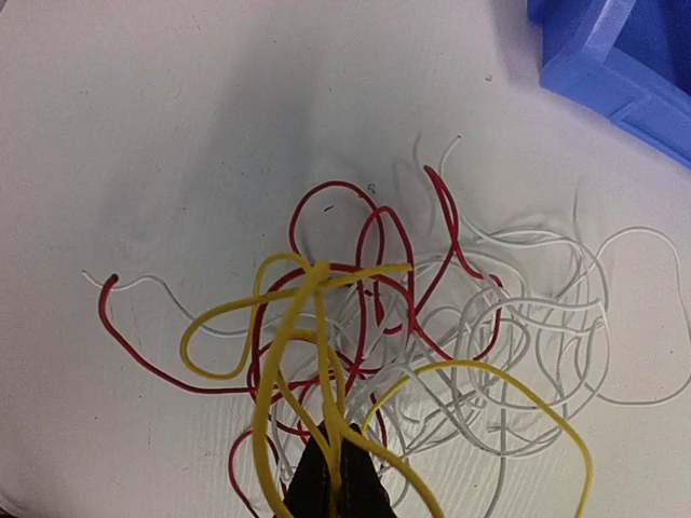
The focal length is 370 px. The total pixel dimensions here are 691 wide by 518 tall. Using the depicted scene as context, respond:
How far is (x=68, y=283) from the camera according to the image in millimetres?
151

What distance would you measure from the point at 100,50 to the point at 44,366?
0.177 metres

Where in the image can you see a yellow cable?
(270, 356)

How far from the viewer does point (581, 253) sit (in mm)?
155

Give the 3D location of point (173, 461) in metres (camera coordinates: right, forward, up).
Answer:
(-0.079, 0.149, -0.103)

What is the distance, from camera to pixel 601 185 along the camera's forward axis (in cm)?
15.6

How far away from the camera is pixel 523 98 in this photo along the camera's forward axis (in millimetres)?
157

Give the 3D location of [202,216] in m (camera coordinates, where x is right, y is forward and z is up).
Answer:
(-0.058, 0.153, 0.016)

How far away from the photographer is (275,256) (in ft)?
0.499

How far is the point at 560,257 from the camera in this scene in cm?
15.4

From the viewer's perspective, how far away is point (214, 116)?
15.4 centimetres

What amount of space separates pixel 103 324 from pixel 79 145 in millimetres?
93

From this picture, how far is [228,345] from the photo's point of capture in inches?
5.95

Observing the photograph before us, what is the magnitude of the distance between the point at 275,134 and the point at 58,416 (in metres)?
0.190

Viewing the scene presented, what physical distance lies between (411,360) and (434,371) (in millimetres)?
12
